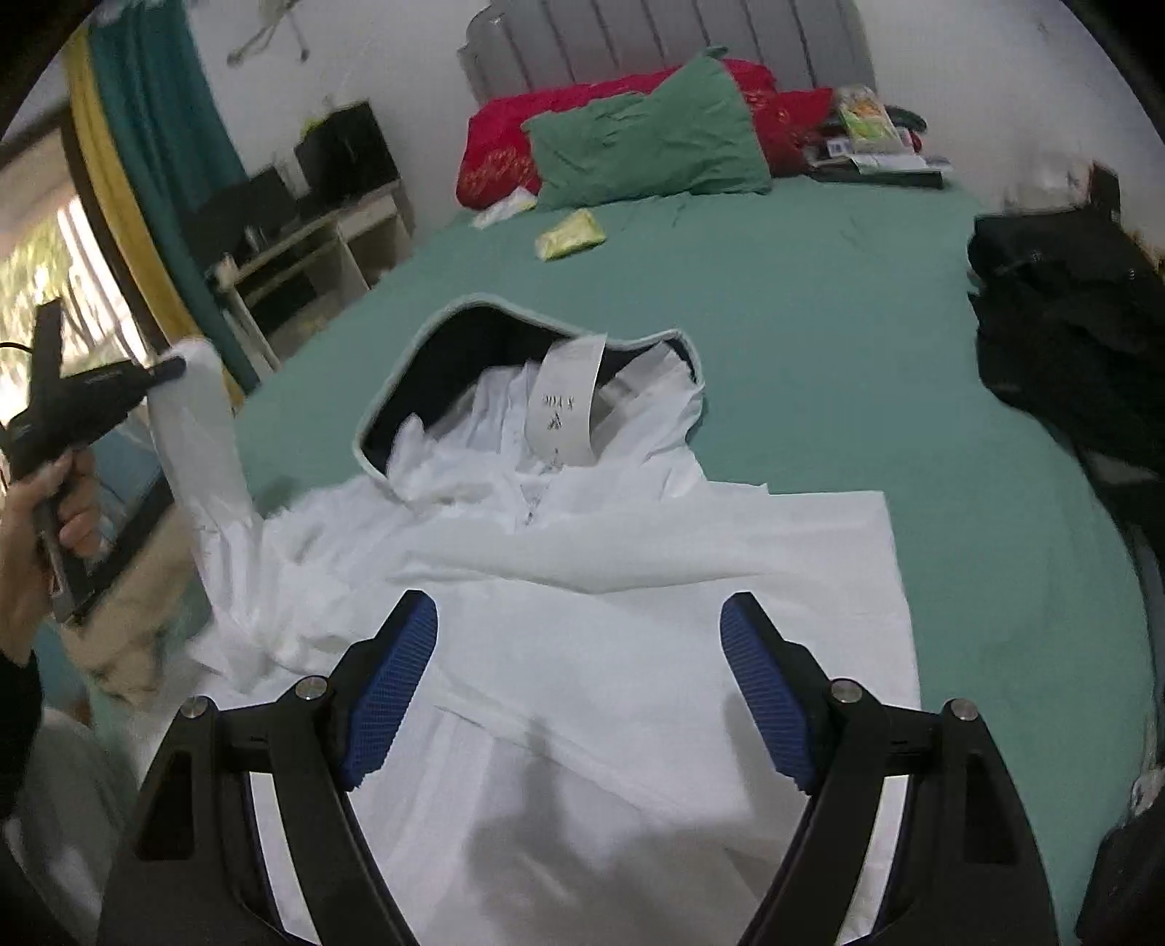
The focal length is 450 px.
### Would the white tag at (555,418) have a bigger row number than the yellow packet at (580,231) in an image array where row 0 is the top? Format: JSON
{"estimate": "yes"}

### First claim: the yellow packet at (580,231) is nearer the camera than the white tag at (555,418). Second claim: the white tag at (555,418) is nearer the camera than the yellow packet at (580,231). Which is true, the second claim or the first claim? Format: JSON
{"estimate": "the second claim"}

